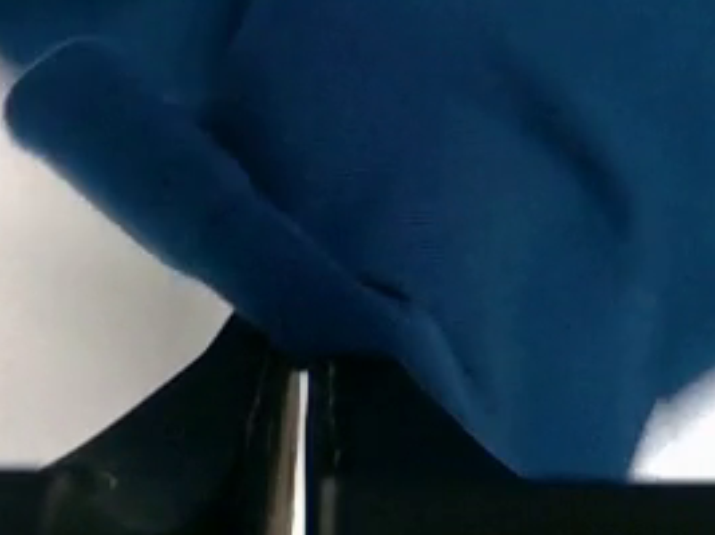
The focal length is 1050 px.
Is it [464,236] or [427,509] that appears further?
[464,236]

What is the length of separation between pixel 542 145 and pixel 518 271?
24mm

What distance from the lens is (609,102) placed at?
7.88 inches

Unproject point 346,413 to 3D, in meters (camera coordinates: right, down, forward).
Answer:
(-0.001, 0.012, 0.093)

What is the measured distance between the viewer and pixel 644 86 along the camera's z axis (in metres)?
0.202

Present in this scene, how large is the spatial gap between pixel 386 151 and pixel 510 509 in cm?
15.3

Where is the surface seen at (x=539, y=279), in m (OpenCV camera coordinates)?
(0.035, 0.002, 0.202)

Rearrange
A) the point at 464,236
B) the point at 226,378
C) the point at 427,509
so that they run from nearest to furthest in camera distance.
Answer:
the point at 427,509 < the point at 226,378 < the point at 464,236

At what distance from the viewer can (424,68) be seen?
0.618 ft

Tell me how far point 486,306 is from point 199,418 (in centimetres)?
10.8

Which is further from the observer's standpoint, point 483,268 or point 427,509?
point 483,268

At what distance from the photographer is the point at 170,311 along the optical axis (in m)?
0.230

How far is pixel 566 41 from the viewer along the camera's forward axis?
19.5 centimetres

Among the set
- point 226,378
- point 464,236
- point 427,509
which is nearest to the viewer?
point 427,509

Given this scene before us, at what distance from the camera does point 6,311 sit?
22.6cm

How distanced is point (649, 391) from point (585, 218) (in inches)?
1.91

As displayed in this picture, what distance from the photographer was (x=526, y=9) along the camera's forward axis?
0.192 m

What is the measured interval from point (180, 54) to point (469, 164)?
0.056 metres

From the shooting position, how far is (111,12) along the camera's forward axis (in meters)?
0.187

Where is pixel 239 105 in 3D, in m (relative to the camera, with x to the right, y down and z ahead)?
(-0.020, -0.028, 0.180)

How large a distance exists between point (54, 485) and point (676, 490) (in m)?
0.021

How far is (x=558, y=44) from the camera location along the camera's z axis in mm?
195
